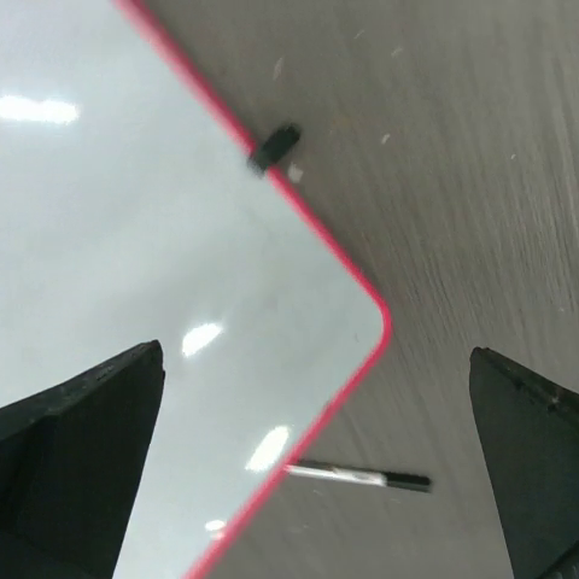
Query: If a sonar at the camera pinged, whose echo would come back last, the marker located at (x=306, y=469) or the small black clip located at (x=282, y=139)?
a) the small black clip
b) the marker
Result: b)
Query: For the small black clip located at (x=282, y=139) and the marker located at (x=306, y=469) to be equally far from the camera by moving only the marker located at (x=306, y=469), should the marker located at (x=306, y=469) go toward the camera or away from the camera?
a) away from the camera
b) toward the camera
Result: b)
